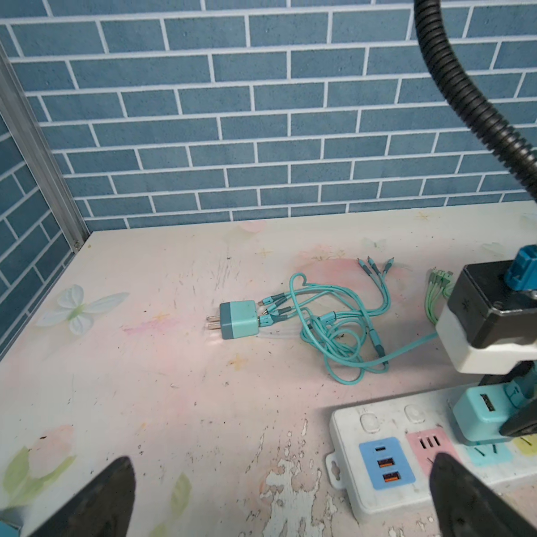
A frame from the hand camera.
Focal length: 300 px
(1) Gripper to the right of the teal charger block at (x=483, y=409)?
Solution: Nope.
(2) Which direction in the image should the power strip move to be in line with the gripper? Say right or left.
Solution: left
(3) Along the gripper's pointing axis, does a displacement of 0.1 m bring the fingertips beyond the plane level with the teal charger block at (x=483, y=409)?
Solution: Yep.
